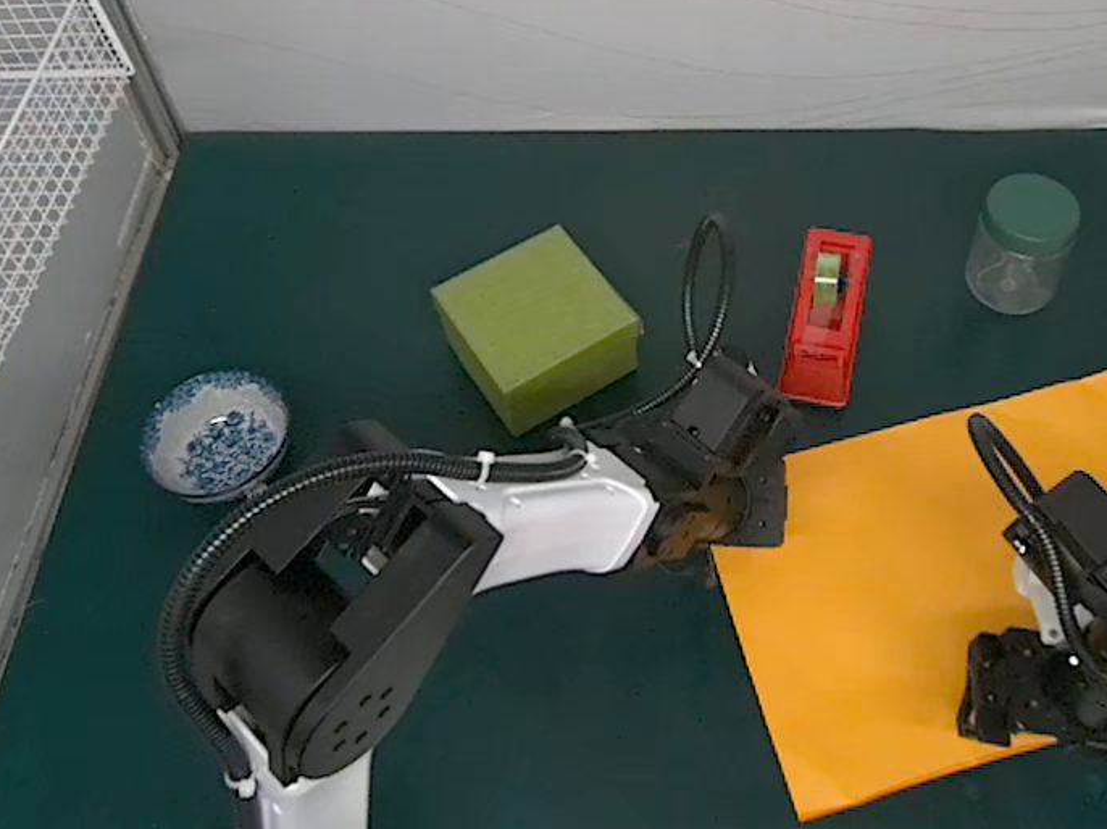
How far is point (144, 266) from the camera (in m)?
1.152
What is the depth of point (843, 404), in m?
1.032
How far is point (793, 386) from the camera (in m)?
1.021
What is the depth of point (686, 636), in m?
0.907
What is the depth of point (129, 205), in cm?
122.1
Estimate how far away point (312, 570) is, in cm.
52.7
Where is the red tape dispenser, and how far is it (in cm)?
(822, 362), 99.3 cm
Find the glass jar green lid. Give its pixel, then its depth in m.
(1022, 231), 1.035 m
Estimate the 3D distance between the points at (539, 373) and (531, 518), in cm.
40.4
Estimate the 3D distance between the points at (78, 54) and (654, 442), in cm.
45.3
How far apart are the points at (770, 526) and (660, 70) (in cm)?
51.7
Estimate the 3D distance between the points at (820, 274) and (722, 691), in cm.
35.6
